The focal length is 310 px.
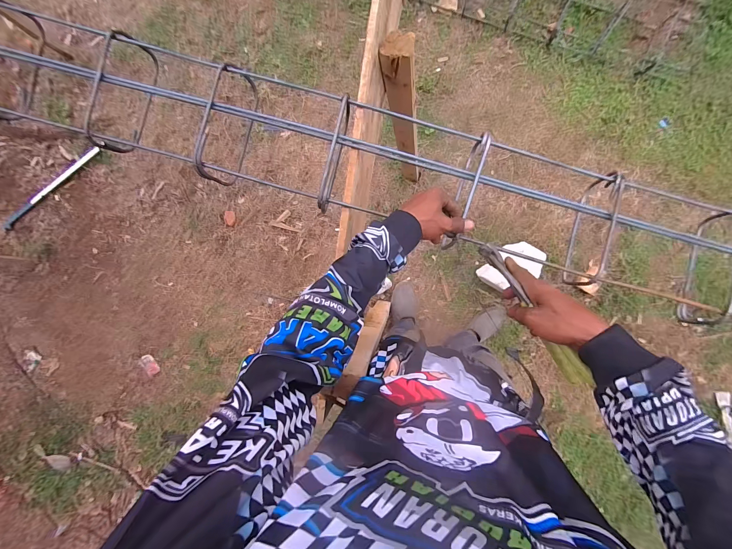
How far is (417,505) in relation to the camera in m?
0.202

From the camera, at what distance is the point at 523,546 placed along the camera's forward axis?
18.9 centimetres

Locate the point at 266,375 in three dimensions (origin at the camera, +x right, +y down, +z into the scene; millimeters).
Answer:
(-88, 89, 271)

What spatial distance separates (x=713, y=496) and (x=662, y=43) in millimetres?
1631

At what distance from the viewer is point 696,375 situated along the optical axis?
1.215m

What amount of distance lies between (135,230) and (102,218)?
0.154m

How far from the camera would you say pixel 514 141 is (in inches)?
49.25

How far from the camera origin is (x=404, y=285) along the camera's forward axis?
1270mm

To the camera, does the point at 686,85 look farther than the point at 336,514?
Yes

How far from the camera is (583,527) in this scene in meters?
0.215

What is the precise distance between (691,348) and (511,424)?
55.70 inches

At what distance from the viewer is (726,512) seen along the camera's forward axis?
0.797ft

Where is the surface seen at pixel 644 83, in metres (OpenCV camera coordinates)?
(1.082, -0.740, 1.192)

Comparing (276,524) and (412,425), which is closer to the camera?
(276,524)

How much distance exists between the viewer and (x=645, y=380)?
0.946 feet

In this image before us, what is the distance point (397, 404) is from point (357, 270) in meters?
0.162

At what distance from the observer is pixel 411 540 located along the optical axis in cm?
17.6

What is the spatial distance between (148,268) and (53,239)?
39.1 cm

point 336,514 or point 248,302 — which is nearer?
point 336,514

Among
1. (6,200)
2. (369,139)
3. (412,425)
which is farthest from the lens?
(6,200)

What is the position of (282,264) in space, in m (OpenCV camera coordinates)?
(-0.363, -0.043, 1.338)

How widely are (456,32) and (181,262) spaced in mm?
1493

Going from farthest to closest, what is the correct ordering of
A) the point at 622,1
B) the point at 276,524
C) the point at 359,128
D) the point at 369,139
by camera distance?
the point at 622,1, the point at 369,139, the point at 359,128, the point at 276,524
